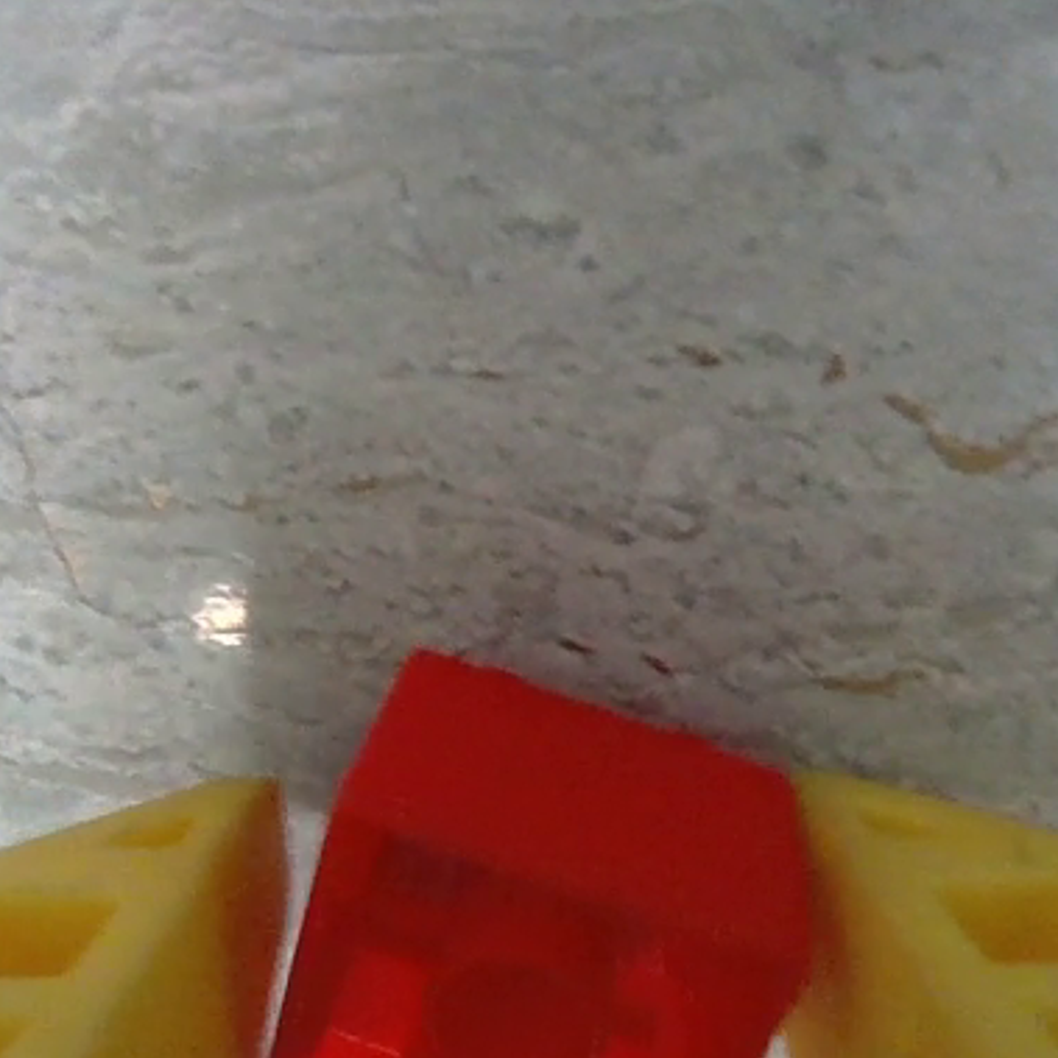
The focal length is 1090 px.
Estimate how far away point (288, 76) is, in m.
0.08
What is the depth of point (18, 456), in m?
0.09
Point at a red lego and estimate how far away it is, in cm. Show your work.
Position in the image: (551, 844)
Endpoints: (321, 859), (806, 978)
Apparent size = sqrt((806 - 321)^2 + (978 - 859)^2) = 499 px
Real size ≈ 3.3 cm
Depth = focal length * real size / apparent size = 1090 * 3.3 / 499 = 7.2 cm
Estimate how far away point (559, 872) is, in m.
0.07
